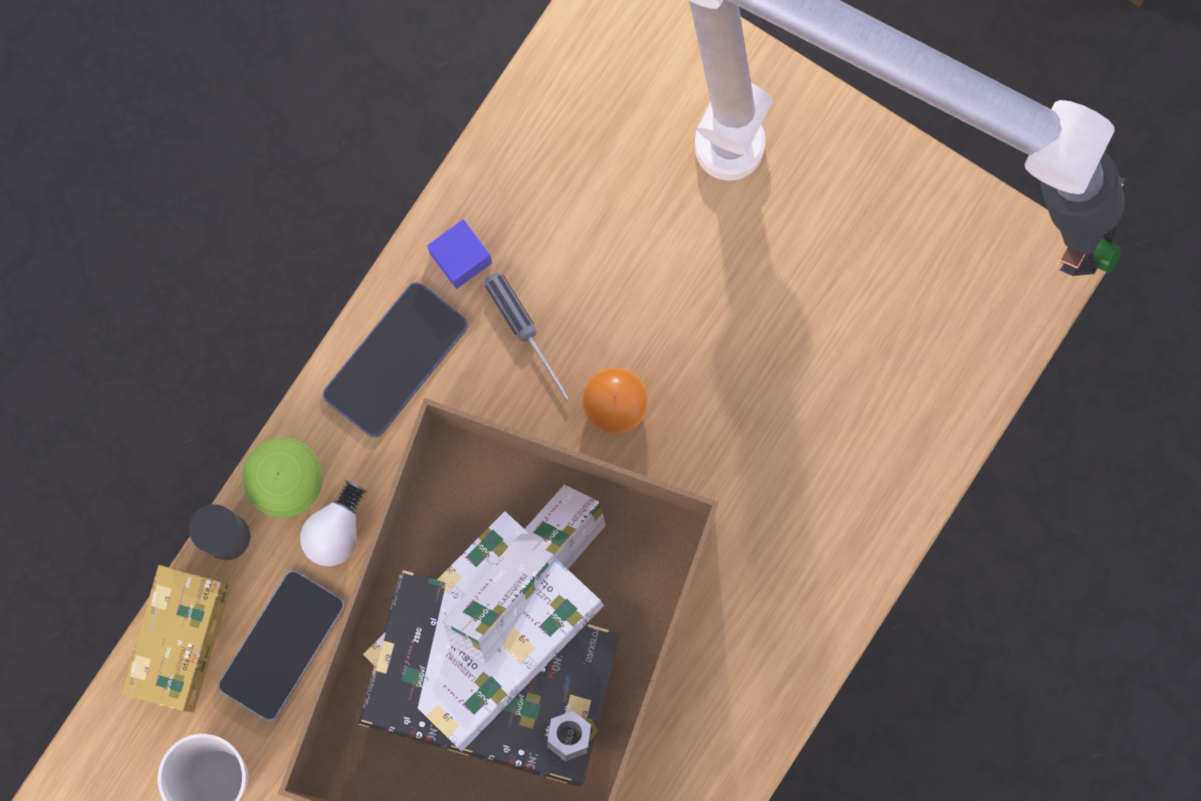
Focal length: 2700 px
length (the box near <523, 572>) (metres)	0.20
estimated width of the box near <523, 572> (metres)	0.05
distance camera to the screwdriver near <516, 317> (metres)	2.70
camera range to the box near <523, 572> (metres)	2.59
